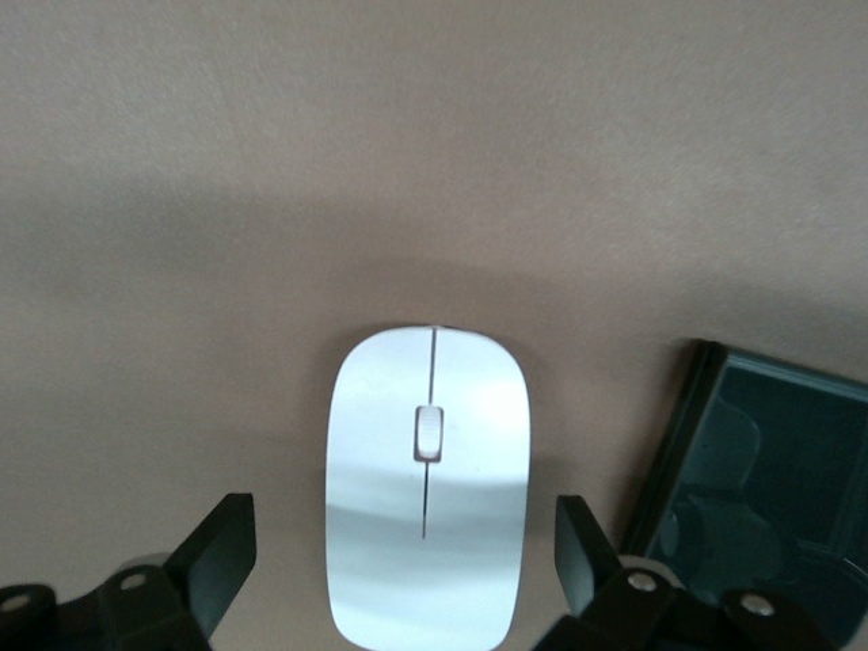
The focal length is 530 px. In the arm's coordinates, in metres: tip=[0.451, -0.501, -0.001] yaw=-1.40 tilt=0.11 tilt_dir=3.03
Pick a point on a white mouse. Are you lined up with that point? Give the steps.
White mouse: pixel (427, 482)
Going straight down, the gripper lands at: (405, 530)
Offset right in the image ≈ 0.009 m
Offset up in the image ≈ 0.028 m
Image right, in the arm's axes = (cos(yaw), sin(yaw)) = (cos(-1.40), sin(-1.40)) = (0.170, -0.985)
Image up, in the arm's axes = (-sin(yaw), cos(yaw)) = (0.985, 0.170)
Move = offset right × image right + offset up × image up = 0.009 × (0.170, -0.985) + 0.028 × (0.985, 0.170) = (0.029, -0.004) m
Target = tip + move = (0.451, -0.501) + (0.029, -0.004) = (0.480, -0.505) m
Length of the move = √(0.029² + (-0.004)²) = 0.029 m
Lined up (within 0.02 m)? 0.029 ≥ 0.02, so no
